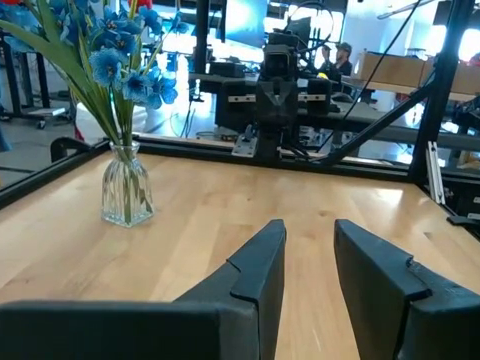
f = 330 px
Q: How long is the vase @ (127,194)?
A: about 113 millimeters
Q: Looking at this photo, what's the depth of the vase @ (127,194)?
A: about 457 millimeters
